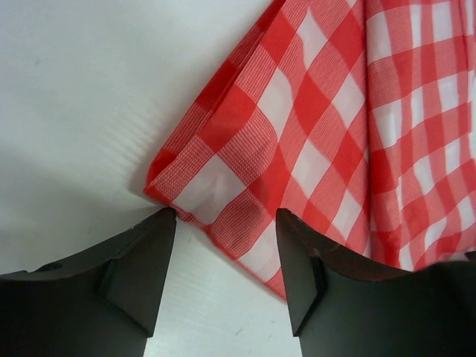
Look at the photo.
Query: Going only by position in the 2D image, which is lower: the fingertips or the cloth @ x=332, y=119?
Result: The fingertips
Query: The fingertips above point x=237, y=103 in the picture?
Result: No
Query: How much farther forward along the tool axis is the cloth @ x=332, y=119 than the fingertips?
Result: Approximately 8.6 cm
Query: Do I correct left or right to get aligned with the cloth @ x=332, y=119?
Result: Right
